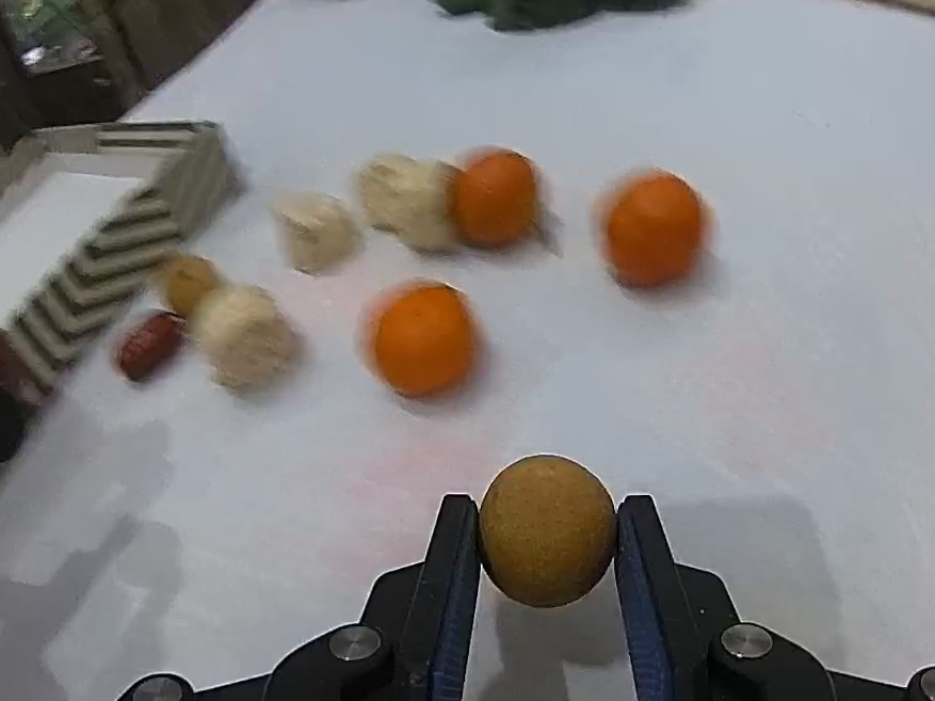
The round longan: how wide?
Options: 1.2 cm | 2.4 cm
2.4 cm
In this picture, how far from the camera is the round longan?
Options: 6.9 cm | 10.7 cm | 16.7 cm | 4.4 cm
10.7 cm
